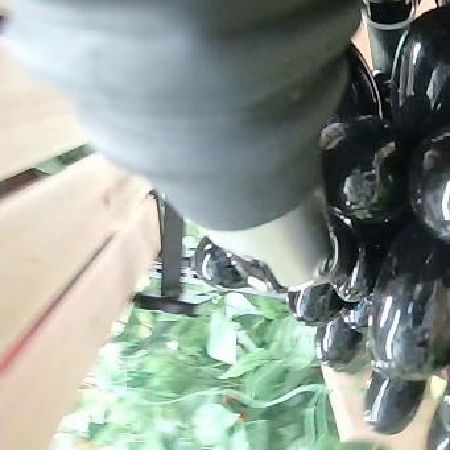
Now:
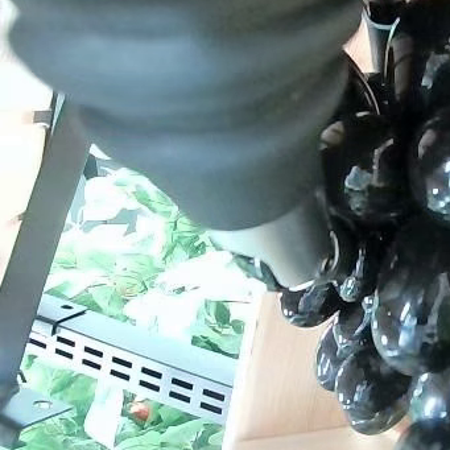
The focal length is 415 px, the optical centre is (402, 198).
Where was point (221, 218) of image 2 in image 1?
on the gripper
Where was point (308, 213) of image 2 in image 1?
on the gripper
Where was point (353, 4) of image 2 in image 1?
on the gripper
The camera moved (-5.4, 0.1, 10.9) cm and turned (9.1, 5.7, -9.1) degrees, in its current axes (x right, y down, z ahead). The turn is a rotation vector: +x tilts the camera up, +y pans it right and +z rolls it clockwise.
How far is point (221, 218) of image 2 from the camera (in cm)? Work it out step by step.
Match in image 1: it moves with the camera, so can't triangulate
Depth ≈ 6.8 cm
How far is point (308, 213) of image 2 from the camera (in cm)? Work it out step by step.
Match in image 1: it moves with the camera, so can't triangulate
Depth ≈ 7.6 cm
